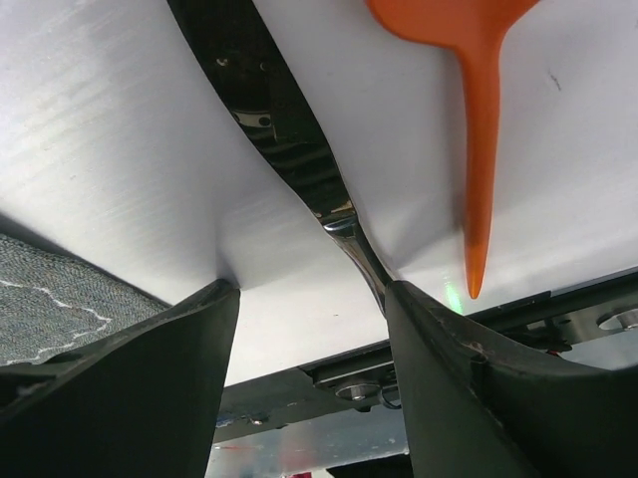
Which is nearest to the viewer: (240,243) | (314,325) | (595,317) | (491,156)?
(491,156)

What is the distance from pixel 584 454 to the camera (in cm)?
4.6

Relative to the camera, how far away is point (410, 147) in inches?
4.06

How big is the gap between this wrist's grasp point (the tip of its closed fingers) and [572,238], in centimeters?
10.6

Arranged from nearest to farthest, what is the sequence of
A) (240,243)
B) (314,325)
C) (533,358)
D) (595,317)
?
(533,358) → (240,243) → (314,325) → (595,317)

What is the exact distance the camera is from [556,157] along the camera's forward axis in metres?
0.114

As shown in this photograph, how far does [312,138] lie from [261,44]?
0.026 meters

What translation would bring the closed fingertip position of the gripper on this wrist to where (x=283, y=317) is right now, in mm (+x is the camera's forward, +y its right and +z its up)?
(28, -12, -18)

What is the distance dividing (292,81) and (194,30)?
2.1 centimetres

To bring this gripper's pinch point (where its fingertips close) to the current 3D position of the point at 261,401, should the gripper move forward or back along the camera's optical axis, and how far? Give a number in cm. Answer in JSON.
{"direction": "forward", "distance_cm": 13.5}

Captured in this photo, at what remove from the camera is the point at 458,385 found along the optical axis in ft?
0.246

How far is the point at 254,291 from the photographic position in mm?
155

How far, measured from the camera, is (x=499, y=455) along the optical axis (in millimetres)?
63

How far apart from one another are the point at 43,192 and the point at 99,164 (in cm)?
1.9

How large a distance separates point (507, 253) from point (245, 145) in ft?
0.380

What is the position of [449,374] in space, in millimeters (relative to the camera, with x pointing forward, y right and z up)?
(80, 27, -29)

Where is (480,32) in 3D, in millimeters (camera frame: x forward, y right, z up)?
(75, 32, 39)

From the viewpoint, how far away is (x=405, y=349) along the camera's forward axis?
11.9cm

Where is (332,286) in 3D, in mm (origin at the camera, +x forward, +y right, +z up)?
(161, 7, -21)

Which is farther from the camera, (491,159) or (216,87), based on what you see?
(491,159)

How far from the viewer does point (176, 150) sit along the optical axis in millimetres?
95

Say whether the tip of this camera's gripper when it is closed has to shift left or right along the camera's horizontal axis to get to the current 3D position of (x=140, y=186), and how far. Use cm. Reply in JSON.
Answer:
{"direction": "left", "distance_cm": 4.4}

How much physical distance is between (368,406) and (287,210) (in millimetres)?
275

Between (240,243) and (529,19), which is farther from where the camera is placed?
(240,243)

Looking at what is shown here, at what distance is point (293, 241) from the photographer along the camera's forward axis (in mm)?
131

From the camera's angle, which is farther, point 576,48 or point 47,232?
point 47,232

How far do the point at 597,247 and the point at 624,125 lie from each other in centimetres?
7.4
